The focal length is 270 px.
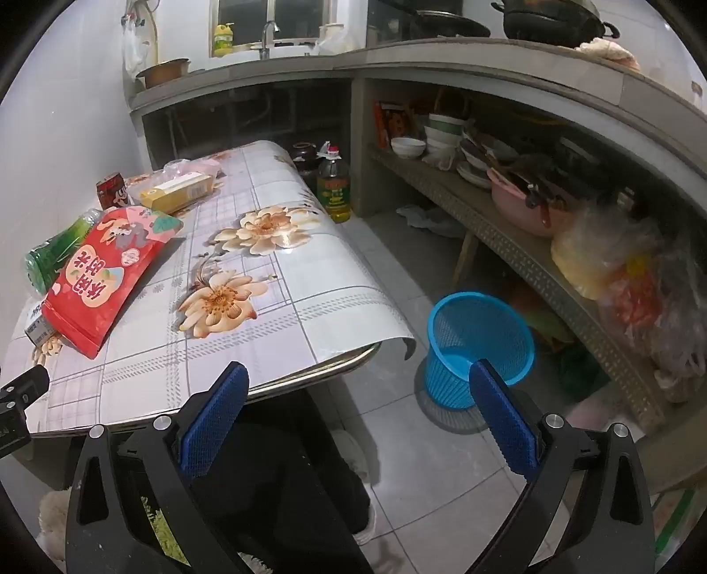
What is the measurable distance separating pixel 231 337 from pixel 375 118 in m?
1.073

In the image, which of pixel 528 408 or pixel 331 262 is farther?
pixel 331 262

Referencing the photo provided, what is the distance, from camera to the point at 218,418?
7.6cm

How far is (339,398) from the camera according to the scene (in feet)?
2.083

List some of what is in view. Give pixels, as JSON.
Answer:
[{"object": "blue mesh bin", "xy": [480, 342]}]

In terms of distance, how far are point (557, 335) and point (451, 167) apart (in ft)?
2.062

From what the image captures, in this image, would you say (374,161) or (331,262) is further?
(374,161)

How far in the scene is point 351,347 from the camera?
0.191 m

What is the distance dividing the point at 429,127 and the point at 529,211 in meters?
0.555

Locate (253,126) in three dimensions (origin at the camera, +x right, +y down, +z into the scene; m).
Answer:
(-0.600, -0.912, 1.257)

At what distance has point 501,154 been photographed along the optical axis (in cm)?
64.4

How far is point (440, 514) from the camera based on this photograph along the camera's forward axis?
421 mm

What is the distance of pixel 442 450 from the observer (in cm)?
53.7

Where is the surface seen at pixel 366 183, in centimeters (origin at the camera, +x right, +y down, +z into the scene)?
(3.1, -47.8, 118.0)

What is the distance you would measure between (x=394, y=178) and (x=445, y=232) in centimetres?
35.0

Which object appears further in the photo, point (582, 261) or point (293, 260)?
point (582, 261)

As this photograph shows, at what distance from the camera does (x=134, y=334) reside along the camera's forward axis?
0.618 ft

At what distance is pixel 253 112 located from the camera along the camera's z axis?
1.192 m
